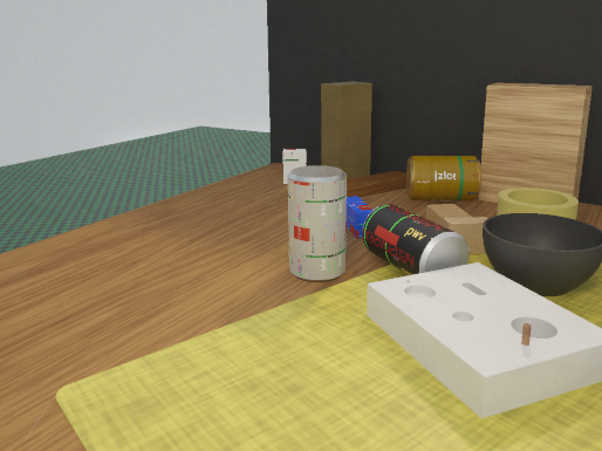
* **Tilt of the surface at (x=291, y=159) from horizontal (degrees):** 90°
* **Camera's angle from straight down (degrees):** 71°
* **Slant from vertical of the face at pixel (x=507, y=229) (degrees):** 10°
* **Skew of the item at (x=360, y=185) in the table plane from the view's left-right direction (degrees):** 33°
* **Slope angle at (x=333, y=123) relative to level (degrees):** 90°
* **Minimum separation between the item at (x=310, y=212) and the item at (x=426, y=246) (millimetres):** 34 mm
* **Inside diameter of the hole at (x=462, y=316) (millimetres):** 18 mm
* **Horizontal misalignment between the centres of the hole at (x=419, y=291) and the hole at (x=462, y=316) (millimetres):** 55 mm
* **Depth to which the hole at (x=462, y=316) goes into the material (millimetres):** 6 mm
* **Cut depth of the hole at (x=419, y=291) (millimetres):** 6 mm
